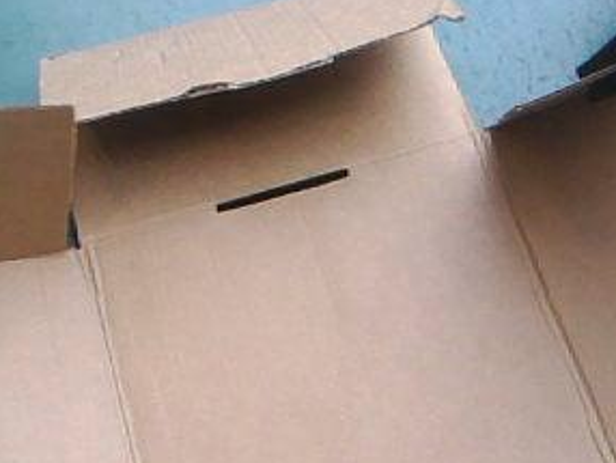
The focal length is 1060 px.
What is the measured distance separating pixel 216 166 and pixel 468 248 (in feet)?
0.391

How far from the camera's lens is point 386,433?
1.399 feet

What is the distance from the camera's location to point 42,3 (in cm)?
52.7

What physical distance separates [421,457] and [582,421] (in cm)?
6.9

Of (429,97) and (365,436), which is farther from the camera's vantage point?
(429,97)

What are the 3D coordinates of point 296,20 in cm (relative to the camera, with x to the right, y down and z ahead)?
(-0.6, -9.9, 50.4)

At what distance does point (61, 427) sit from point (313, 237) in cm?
13.5

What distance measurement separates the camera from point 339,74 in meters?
0.516

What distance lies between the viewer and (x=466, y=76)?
52.2 cm

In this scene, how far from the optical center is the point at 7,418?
0.414 metres

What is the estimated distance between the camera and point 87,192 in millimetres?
473

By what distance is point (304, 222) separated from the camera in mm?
473

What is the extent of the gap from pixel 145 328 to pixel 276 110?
126mm

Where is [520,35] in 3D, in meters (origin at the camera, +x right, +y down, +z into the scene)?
(0.105, -0.097, 0.537)

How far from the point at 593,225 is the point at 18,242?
9.91 inches

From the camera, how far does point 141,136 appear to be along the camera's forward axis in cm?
49.0

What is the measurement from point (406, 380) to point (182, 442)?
3.76 inches

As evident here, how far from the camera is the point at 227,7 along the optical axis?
0.533 metres

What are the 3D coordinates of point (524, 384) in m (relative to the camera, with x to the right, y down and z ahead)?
(0.090, 0.064, 0.441)
